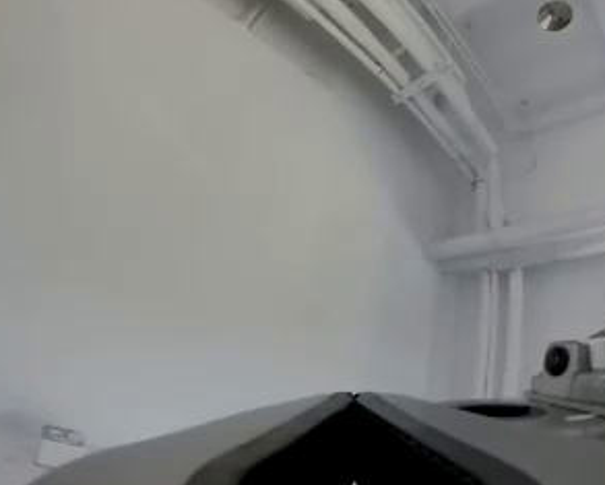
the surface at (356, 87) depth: 1.93m.
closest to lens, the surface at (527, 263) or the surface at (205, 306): The surface at (205, 306).
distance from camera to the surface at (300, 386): 1.38m.
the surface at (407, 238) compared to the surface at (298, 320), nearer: The surface at (298, 320).
